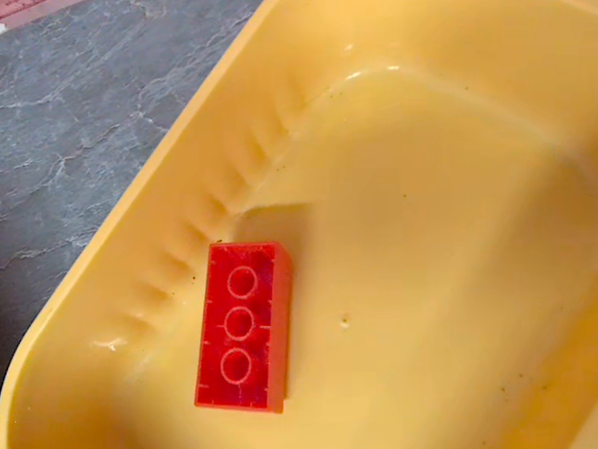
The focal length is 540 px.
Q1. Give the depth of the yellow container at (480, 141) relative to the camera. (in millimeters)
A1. ~230 millimeters

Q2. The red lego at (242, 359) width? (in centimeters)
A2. ~3.5 centimeters

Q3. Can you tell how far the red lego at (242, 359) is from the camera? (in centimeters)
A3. ~21.6 centimeters

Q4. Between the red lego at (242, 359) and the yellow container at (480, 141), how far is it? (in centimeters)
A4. ~13.4 centimeters

